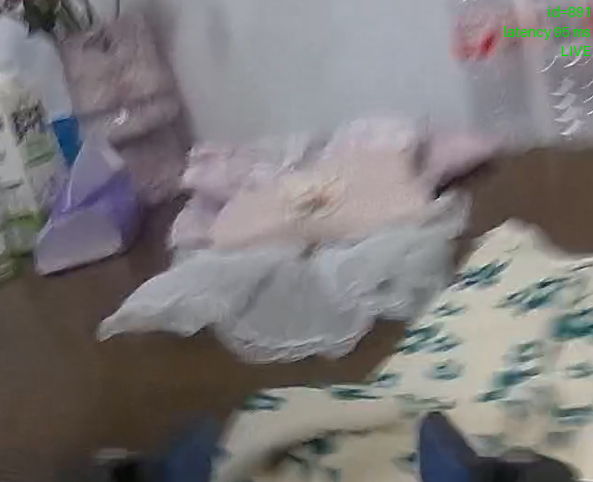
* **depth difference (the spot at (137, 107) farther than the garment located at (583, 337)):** 50 cm
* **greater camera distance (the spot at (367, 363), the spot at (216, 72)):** the spot at (216, 72)
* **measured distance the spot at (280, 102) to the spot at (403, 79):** 16 cm
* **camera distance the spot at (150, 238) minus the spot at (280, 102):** -11 cm
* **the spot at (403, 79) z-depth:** 72 cm
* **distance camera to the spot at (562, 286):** 34 cm
